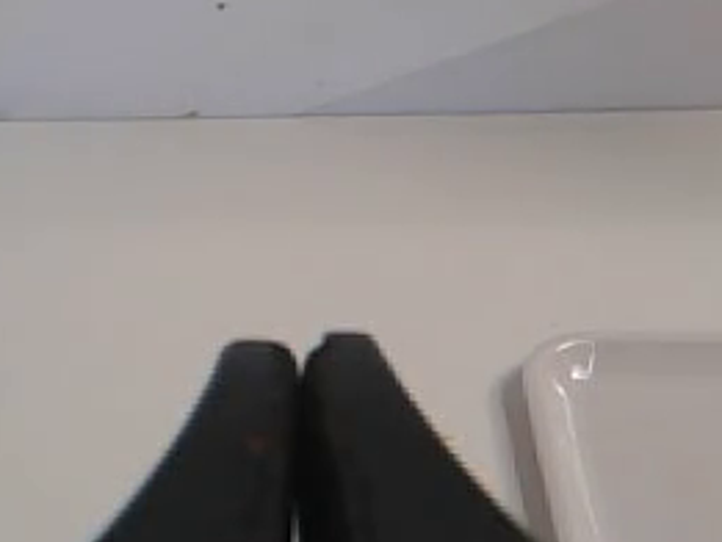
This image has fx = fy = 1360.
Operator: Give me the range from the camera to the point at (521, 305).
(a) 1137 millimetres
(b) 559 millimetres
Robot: (b) 559 millimetres
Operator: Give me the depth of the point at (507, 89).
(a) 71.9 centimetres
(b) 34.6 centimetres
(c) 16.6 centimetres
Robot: (a) 71.9 centimetres
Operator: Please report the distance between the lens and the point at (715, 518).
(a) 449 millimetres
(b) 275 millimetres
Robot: (a) 449 millimetres
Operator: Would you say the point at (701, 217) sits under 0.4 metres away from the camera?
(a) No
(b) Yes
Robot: (a) No
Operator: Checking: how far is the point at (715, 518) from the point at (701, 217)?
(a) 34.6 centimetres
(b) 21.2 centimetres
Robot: (b) 21.2 centimetres
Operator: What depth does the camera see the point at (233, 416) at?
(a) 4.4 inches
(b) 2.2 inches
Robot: (a) 4.4 inches
